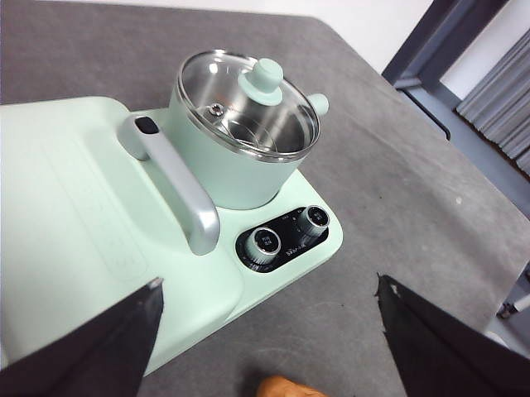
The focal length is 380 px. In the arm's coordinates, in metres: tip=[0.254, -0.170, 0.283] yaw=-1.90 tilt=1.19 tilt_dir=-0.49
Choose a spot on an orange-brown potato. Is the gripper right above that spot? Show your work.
Orange-brown potato: at (273, 385)
Going straight down, the gripper lands: below the picture
Offset right in the picture ≈ 0.090 m
Offset up in the picture ≈ 0.058 m
Picture right, in the arm's axes = (cos(yaw), sin(yaw)) = (cos(-1.90), sin(-1.90)) = (-0.323, -0.946)
Picture up, in the arm's axes = (-sin(yaw), cos(yaw)) = (0.946, -0.323)
Move = offset right * picture right + offset up * picture up = 0.090 * (-0.323, -0.946) + 0.058 * (0.946, -0.323) = (0.026, -0.104) m
New position = tip + move = (0.254, -0.170) + (0.026, -0.104) = (0.280, -0.274) m
Distance to move = sqrt(0.026^2 + (-0.104)^2) = 0.107 m
Lined up (within 0.02 m)? 0.107 >= 0.02, so no
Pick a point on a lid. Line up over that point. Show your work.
Lid: at (240, 97)
Going straight down, the gripper lands: below the picture
Offset right in the picture ≈ 0.000 m
Offset up in the picture ≈ 0.269 m
Picture right, in the arm's axes = (cos(yaw), sin(yaw)) = (cos(-1.90), sin(-1.90)) = (-0.323, -0.946)
Picture up, in the arm's axes = (-sin(yaw), cos(yaw)) = (0.946, -0.323)
Move = offset right * picture right + offset up * picture up = 0.000 * (-0.323, -0.946) + 0.269 * (0.946, -0.323) = (0.254, -0.087) m
New position = tip + move = (0.254, -0.170) + (0.254, -0.087) = (0.508, -0.257) m
Distance to move = sqrt(0.254^2 + (-0.087)^2) = 0.268 m
Lined up already (within 0.02 m)? 0.268 >= 0.02, so no
